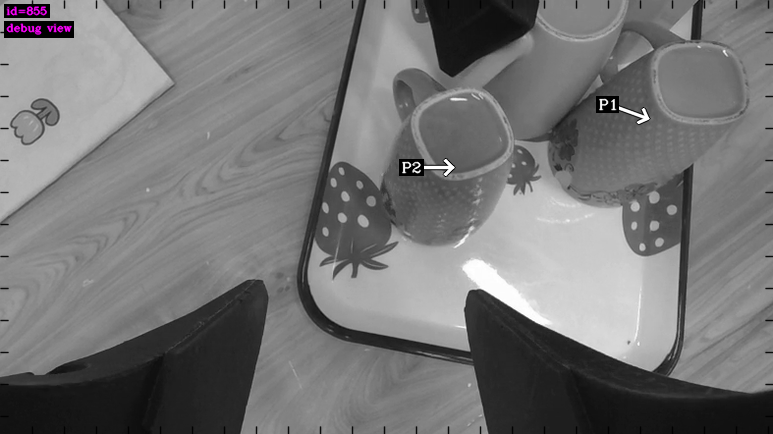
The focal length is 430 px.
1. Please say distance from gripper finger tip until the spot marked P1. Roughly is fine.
19 cm
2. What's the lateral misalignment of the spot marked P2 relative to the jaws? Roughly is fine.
Right: 4 cm
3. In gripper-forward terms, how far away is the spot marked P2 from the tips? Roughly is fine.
8 cm
